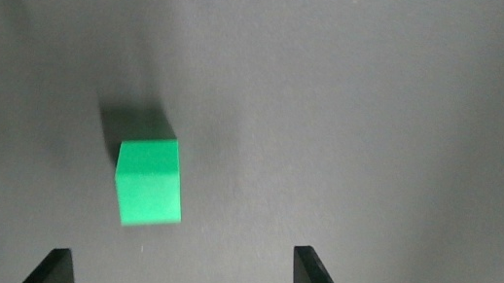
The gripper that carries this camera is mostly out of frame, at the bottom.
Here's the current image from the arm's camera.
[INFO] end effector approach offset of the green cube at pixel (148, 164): 5 cm
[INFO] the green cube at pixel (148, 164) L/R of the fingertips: Left
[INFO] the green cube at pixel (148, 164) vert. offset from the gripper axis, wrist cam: Up by 4 cm
